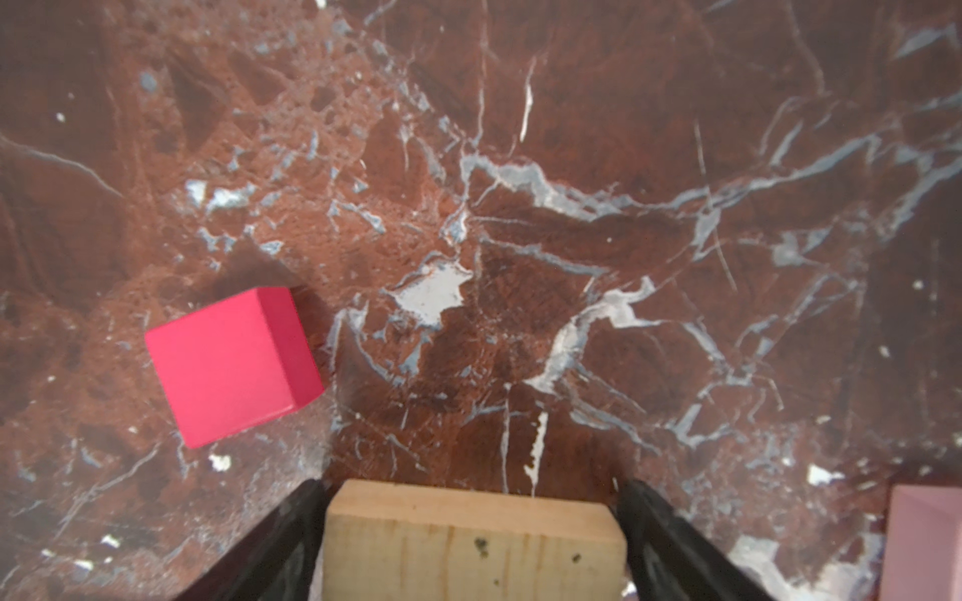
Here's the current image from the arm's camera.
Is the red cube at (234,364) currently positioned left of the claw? yes
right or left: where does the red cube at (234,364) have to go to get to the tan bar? right
